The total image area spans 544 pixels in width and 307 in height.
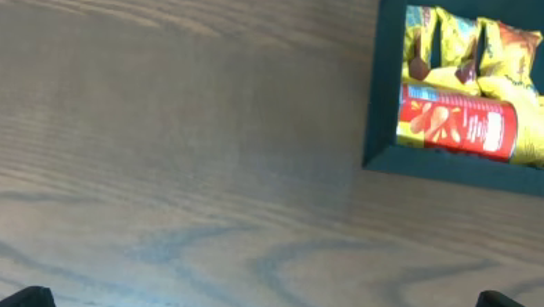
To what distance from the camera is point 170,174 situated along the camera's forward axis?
0.41 metres

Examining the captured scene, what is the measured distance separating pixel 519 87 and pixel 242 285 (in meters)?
0.30

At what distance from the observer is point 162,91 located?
1.407ft

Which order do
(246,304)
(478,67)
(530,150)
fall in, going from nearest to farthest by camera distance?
(246,304) → (530,150) → (478,67)

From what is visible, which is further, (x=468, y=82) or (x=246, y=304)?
(x=468, y=82)

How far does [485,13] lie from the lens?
17.75 inches

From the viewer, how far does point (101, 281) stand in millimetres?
378

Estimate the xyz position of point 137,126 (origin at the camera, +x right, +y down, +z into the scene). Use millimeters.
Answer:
(-127, -25, 418)

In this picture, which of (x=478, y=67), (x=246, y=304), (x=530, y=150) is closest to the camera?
(x=246, y=304)

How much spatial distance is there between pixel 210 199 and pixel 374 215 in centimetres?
14.9

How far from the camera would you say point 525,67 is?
0.41 metres

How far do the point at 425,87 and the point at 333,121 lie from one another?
0.09 m

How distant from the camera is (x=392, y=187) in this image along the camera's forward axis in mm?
418

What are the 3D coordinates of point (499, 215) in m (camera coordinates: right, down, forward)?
(0.209, 0.057, 0.418)

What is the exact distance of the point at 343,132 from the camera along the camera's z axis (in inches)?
16.92

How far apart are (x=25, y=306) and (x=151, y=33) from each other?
15.67 inches

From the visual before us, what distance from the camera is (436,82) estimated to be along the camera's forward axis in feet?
1.35

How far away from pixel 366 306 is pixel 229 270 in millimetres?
121

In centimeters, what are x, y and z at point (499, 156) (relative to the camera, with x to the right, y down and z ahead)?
(18.4, 0.3, 36.9)

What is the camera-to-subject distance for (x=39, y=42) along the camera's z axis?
17.13 inches

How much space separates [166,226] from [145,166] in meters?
0.06

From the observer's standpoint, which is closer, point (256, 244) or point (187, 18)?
point (256, 244)
